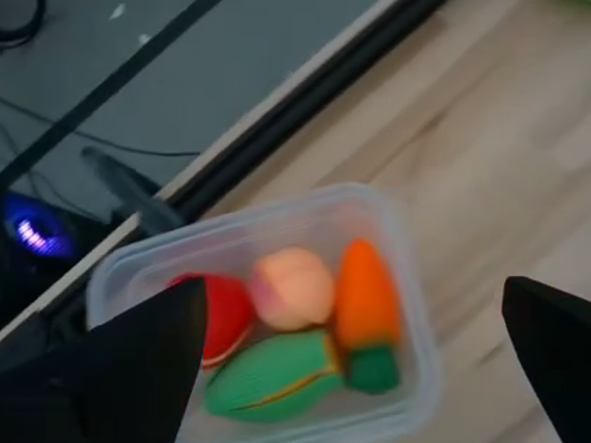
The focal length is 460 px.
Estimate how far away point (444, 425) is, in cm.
27.2
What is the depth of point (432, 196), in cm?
30.8
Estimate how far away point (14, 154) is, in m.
1.48
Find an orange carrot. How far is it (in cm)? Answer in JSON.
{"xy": [366, 303], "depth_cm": 26.5}
